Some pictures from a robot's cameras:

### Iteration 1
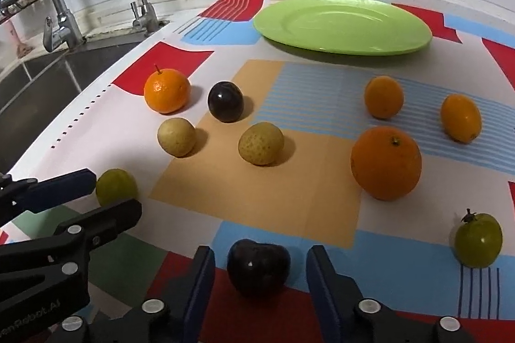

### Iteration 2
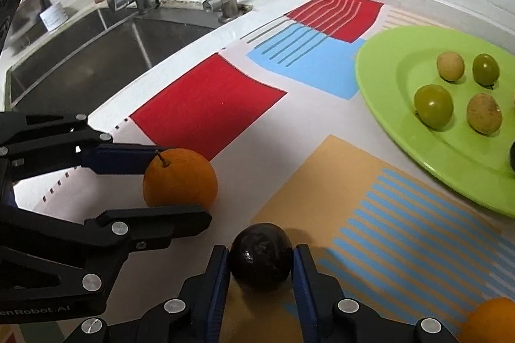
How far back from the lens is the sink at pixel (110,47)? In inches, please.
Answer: The camera's distance to the sink at pixel (110,47) comes out to 16.6 inches.
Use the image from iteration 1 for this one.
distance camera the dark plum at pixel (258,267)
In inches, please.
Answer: The camera sees the dark plum at pixel (258,267) at a depth of 4.4 inches.
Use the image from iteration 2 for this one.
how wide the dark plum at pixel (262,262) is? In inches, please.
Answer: A grasp on the dark plum at pixel (262,262) requires a jaw opening of about 1.0 inches.
